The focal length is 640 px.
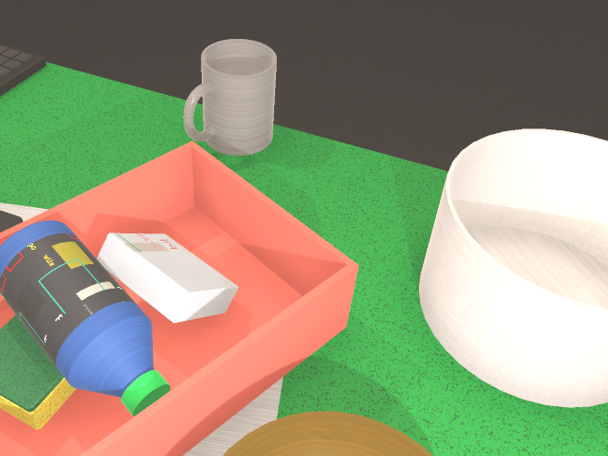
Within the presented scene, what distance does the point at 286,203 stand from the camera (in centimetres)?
63.3

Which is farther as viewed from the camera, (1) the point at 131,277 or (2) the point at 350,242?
(2) the point at 350,242

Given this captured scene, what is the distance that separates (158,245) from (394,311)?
0.204 m

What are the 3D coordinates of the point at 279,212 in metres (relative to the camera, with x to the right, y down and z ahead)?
(-0.020, -0.013, 0.511)

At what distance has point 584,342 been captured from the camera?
434 millimetres

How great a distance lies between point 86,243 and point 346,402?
25.2cm

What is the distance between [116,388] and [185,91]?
188.4 centimetres

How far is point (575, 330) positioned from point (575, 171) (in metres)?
0.195

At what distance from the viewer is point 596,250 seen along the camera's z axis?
601 millimetres

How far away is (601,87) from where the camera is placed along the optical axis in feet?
7.861

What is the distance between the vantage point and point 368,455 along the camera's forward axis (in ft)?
1.365

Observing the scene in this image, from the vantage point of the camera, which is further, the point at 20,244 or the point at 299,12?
the point at 299,12

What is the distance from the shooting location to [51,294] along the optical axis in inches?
16.25

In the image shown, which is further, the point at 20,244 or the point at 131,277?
the point at 131,277

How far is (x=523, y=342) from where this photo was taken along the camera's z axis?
454 mm

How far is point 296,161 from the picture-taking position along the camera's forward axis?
0.683 meters

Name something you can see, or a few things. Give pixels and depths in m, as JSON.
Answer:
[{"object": "box", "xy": [166, 275], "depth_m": 0.461}, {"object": "pot", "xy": [564, 245], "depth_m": 0.615}, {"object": "mug", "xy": [235, 97], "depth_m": 0.632}, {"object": "bottle", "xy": [79, 314], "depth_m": 0.405}]

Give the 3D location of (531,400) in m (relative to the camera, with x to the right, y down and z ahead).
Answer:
(0.171, 0.130, 0.492)
